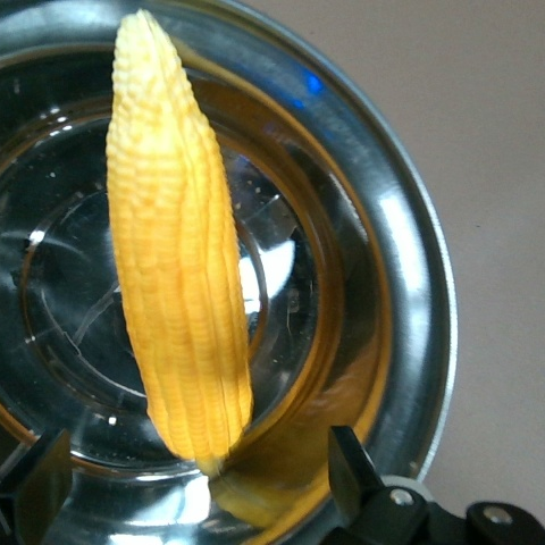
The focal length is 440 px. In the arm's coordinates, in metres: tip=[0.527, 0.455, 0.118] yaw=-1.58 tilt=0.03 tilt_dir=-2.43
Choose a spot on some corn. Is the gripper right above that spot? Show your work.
Corn: pixel (170, 209)
Spot straight below the gripper: (202, 413)
Gap right in the image ≈ -0.008 m
Gap up in the image ≈ 0.083 m
Image right, in the arm's axes = (cos(yaw), sin(yaw)) = (cos(-1.58), sin(-1.58)) = (-0.009, -1.000)
Image up, in the arm's axes = (-sin(yaw), cos(yaw)) = (1.000, -0.009)
Move = gap right × image right + gap up × image up = -0.008 × (-0.009, -1.000) + 0.083 × (1.000, -0.009) = (0.083, 0.007) m
Goal = tip + move = (0.527, 0.455) + (0.083, 0.007) = (0.610, 0.462) m
Length of the move = √(0.083² + 0.007²) = 0.083 m
Lined up (within 0.02 m)? 0.083 ≥ 0.02, so no
